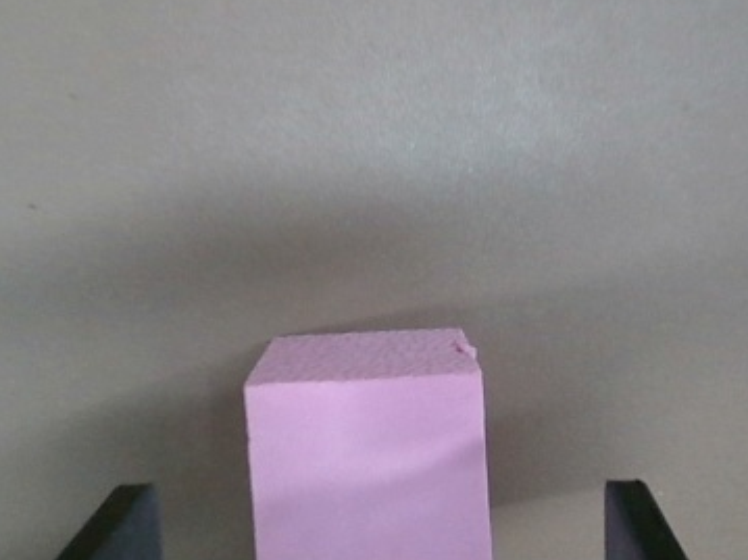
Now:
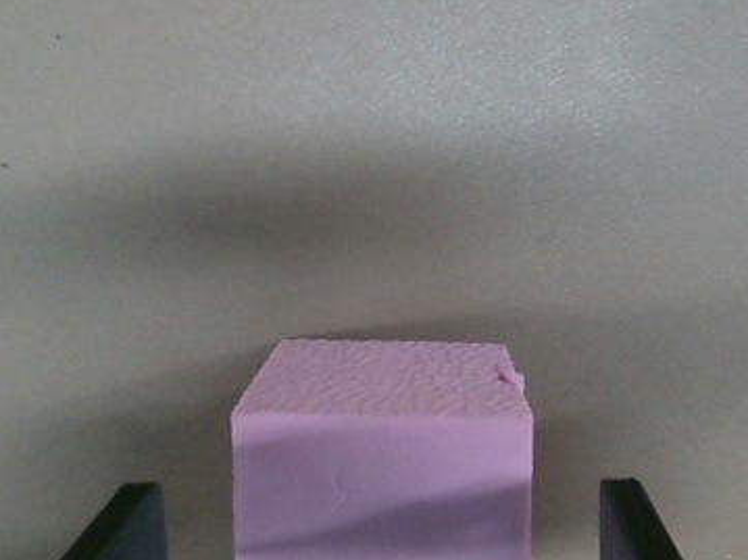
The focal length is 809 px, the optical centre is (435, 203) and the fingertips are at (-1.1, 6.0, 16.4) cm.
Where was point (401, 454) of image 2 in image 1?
[382, 407]
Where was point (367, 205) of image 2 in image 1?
[340, 220]
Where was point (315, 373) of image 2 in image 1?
[307, 357]
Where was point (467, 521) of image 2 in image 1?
[436, 457]
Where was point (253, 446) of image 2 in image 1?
[263, 409]
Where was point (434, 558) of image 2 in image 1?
[412, 492]
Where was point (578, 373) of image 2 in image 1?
[523, 347]
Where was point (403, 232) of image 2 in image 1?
[371, 241]
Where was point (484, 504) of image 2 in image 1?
[448, 443]
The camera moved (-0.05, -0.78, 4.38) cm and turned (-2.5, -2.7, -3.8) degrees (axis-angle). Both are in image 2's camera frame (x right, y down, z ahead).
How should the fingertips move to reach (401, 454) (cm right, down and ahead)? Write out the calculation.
Same point in image 1: (382, 407)
Lens distortion: small
Without the rotation = (382, 407) rotated by (2.5, 2.7, 3.8) degrees = (408, 367)
Disparity in y = 367 − 454 = -87 px
Pixels from centre = 367 − 203 = 164 px
Depth = (focal length × move down − pixels from centre × move ahead) ÷ disparity = (809 × (-0.78) − 164 × 4.38) ÷ (-87) = (-631.02 − 718.32) ÷ (-87) = -1349.34 ÷ (-87) = 15.5 cm
Right of the camera = (x − centre x) × depth ÷ focal length = (401 − 435) × 15.5 ÷ 809 = -0.7 cm
Down from the camera = (y − centre y) × depth ÷ focal length = (454 − 203) × 15.5 ÷ 809 = 4.8 cm
From the fingertips = (right, down, depth) − fingertips = (-0.7, 4.8, 15.5) − (-1.1, 6.0, 16.4) = (0.4, -1.2, -0.9) cm
Between the fingers? maybe
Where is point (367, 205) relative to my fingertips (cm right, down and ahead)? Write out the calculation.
Same point in image 1: (340, 220)
Lens distortion: small
Without the rotation = (340, 220) rotated by (2.5, 2.7, 3.8) degrees = (379, 180)
Disparity in y = 180 − 205 = -25 px
Pixels from centre = 180 − 203 = -23 px
Depth = (focal length × move down − pixels from centre × move ahead) ÷ disparity = (809 × (-0.78) − (-23) × 4.38) ÷ (-25) = (-631.02 − (-100.74)) ÷ (-25) = -530.28 ÷ (-25) = 21.2 cm
Right of the camera = (x − centre x) × depth ÷ focal length = (367 − 435) × 21.2 ÷ 809 = -1.8 cm
Down from the camera = (y − centre y) × depth ÷ focal length = (205 − 203) × 21.2 ÷ 809 = 0.1 cm
From the fingertips = (right, down, depth) − fingertips = (-1.8, 0.1, 21.2) − (-1.1, 6.0, 16.4) = (-0.7, -5.9, 4.8) cm
Between the fingers? no
